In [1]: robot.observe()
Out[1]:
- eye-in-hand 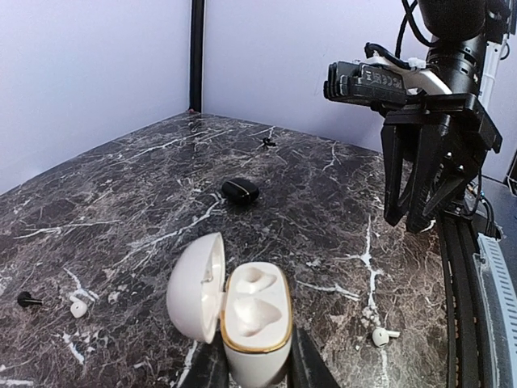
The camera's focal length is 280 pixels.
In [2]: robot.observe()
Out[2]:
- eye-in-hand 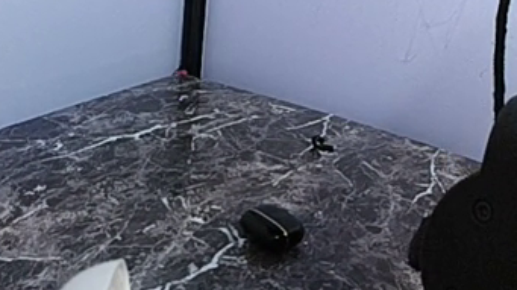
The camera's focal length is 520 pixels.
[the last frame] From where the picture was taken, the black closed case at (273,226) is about 43.2cm away.
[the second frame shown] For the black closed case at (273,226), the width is 5.5cm.
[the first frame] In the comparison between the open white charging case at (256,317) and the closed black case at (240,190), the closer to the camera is the open white charging case.
